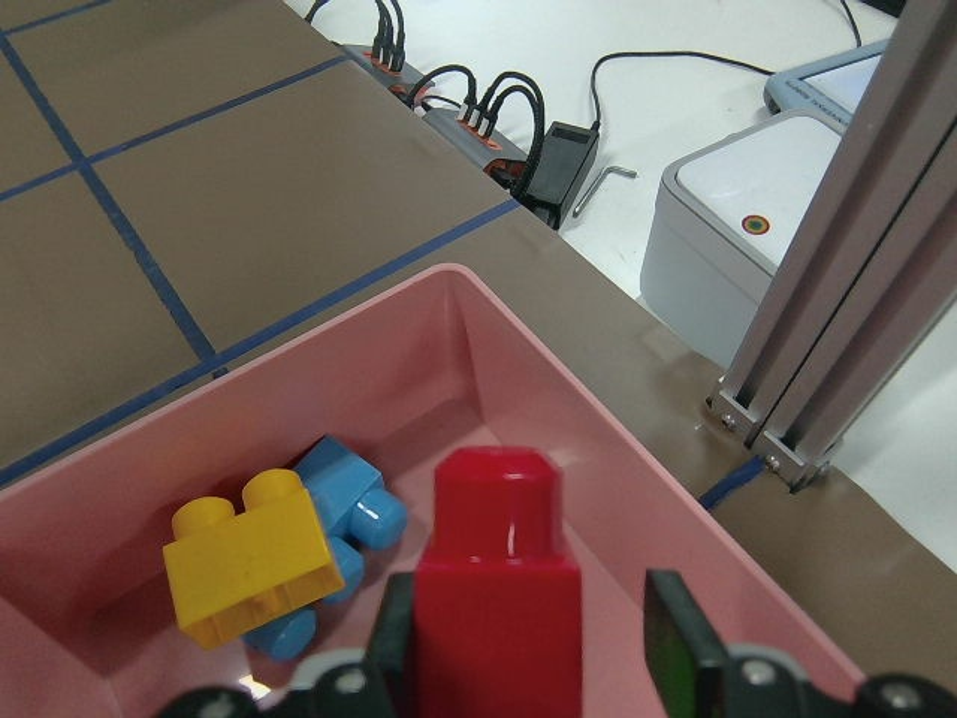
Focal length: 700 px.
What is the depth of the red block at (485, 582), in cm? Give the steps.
Actual size: about 3.1 cm
Edges: (416, 582), (580, 582)
Size in pixels = 580 - 416 = 164 px
Depth = focal length * actual size / size in pixels = 700 * 3.1 / 164 = 13.2 cm
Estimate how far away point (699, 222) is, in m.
0.445
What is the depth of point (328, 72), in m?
0.611
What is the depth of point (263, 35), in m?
0.649
